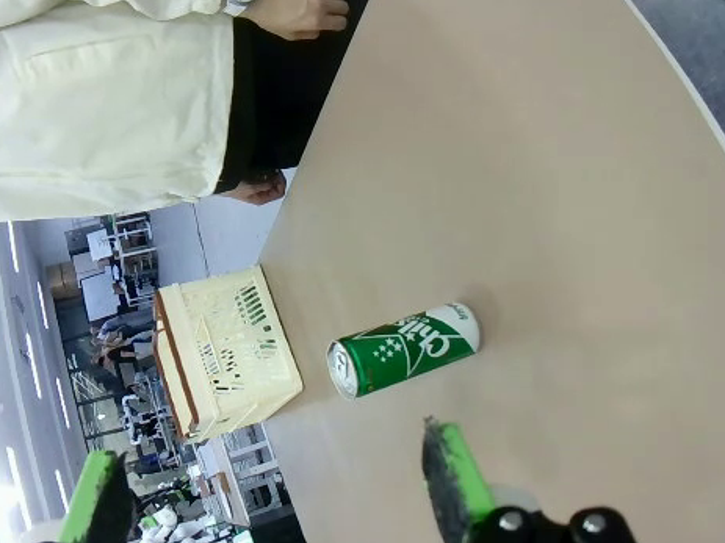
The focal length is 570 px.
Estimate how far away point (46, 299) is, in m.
5.363
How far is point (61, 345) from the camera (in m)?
5.407
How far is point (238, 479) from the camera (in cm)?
333.6
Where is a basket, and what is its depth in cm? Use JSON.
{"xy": [223, 349], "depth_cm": 98.1}
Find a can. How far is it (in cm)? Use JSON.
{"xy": [403, 349], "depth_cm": 46.2}
